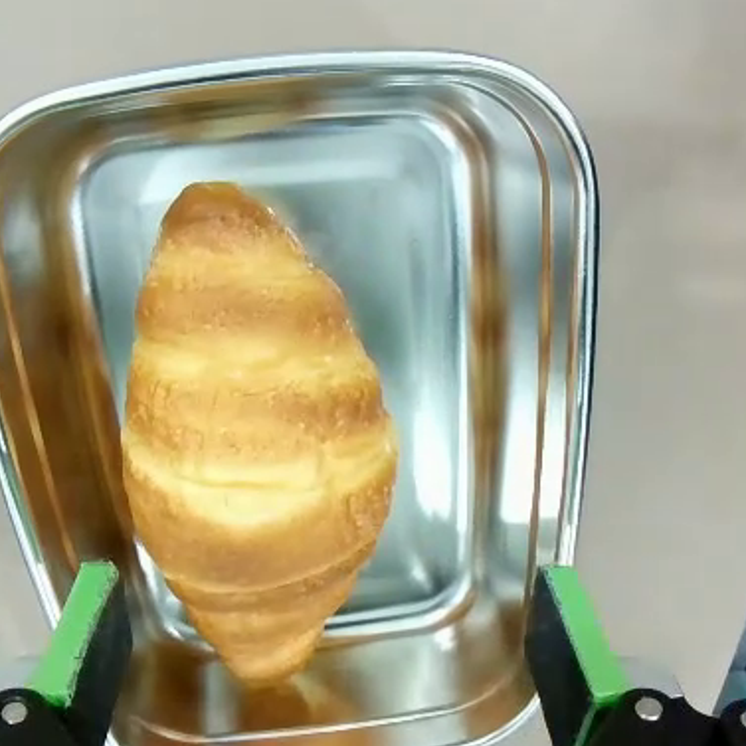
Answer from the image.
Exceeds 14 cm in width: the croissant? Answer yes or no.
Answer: no
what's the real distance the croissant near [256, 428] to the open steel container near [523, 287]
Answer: 6.9 cm
